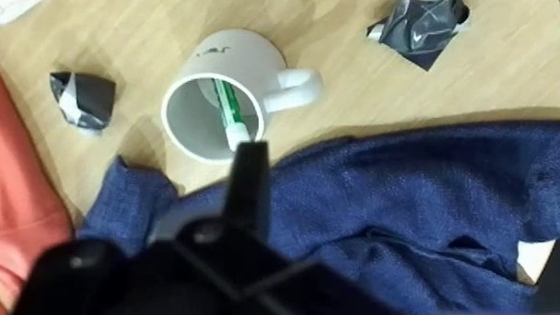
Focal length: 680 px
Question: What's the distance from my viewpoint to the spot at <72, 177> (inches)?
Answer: approx. 30 in

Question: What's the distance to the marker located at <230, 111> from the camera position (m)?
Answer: approx. 0.63 m

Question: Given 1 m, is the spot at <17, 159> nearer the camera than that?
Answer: yes

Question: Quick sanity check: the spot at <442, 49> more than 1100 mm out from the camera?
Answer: no

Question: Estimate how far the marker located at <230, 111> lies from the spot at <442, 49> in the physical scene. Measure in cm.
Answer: approx. 20 cm

